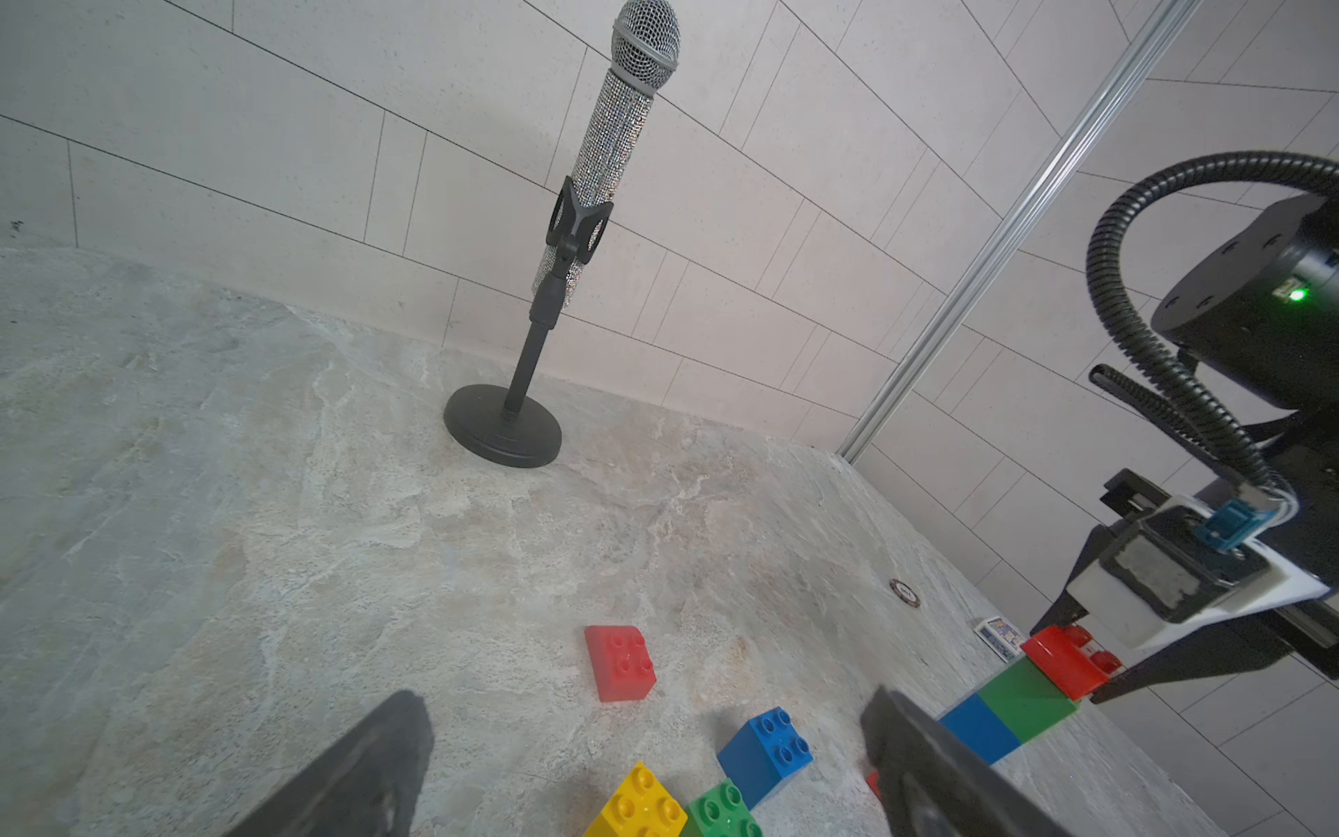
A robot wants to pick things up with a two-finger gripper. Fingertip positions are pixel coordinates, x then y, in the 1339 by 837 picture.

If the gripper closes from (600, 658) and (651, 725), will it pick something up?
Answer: No

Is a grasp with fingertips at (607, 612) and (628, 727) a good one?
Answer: Yes

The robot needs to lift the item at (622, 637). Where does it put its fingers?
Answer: [[608, 609], [629, 732]]

